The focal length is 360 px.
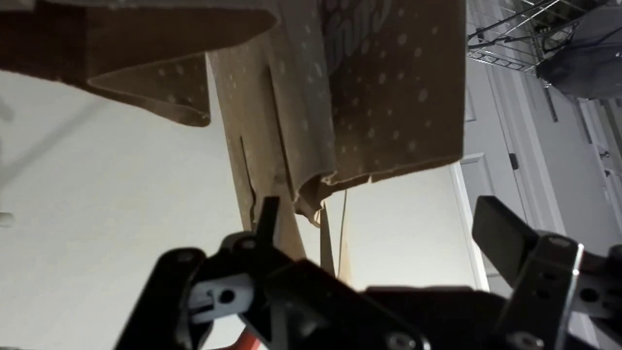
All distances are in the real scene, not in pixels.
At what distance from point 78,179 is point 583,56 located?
102.0cm

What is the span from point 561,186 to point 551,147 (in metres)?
0.208

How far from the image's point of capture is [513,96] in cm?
182.3

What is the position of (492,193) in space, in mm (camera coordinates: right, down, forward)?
(892, 87, 1768)

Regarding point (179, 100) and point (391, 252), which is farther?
point (391, 252)

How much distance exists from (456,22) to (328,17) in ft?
0.295

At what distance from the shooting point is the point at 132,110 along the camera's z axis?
1.798 ft

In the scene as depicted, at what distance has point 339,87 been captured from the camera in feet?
0.597

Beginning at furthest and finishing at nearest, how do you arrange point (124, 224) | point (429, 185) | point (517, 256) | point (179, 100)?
point (429, 185) → point (124, 224) → point (179, 100) → point (517, 256)

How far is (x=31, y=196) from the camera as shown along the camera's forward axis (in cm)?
44.8

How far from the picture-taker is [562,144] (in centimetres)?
197.9

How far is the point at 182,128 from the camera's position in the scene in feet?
1.946

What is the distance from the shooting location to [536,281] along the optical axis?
9.1cm

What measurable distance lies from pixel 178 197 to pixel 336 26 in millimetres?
452

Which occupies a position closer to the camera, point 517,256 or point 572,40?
point 517,256

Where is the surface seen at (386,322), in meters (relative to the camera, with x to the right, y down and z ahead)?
(0.015, 0.030, 0.074)

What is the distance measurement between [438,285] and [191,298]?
3.157 feet

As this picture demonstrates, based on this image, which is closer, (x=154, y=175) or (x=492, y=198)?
(x=492, y=198)

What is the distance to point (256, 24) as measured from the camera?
0.107 meters

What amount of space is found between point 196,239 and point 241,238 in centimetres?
47.7

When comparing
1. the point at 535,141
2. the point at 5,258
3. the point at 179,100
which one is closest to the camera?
the point at 179,100

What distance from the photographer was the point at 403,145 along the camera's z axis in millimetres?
138

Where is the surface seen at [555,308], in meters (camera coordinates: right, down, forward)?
(0.055, 0.030, 0.080)
